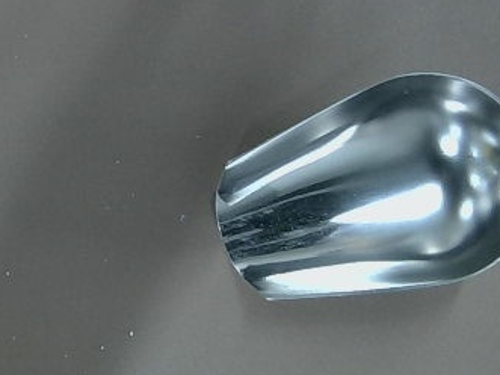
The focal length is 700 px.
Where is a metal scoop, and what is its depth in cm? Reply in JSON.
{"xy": [405, 186], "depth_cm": 33.2}
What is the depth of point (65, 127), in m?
0.363
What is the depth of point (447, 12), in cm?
36.6
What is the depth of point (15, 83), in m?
0.366
